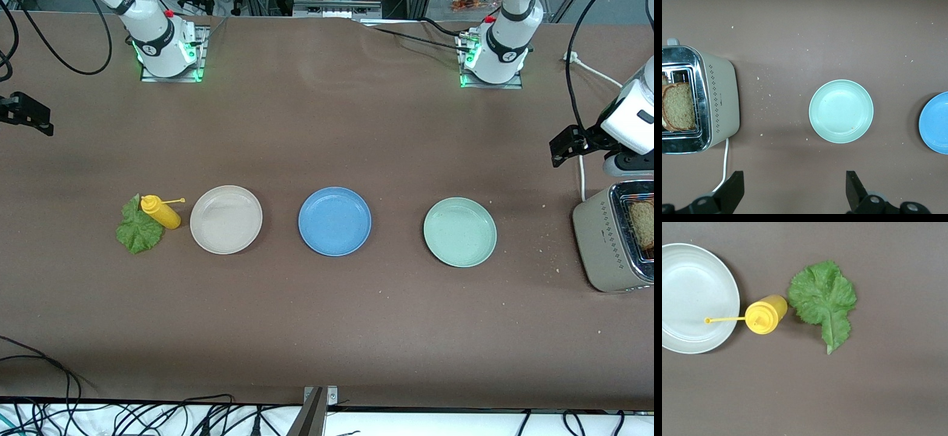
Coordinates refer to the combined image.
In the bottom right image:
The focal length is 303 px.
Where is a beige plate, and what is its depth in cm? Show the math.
Pixel: (683, 295)
Edges: (684, 243), (684, 353)
Size in the image = 353 − 243 = 110 px
Physical size ≈ 20.0 cm
Depth = focal length × physical size / size in the image = 303 × 20.0 / 110 = 55.1 cm
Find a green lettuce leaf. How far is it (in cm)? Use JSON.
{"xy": [822, 298], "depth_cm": 55.4}
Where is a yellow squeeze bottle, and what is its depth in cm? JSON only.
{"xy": [765, 314], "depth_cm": 41.9}
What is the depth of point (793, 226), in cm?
53.8
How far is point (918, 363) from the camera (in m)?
0.60
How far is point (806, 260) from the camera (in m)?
0.55
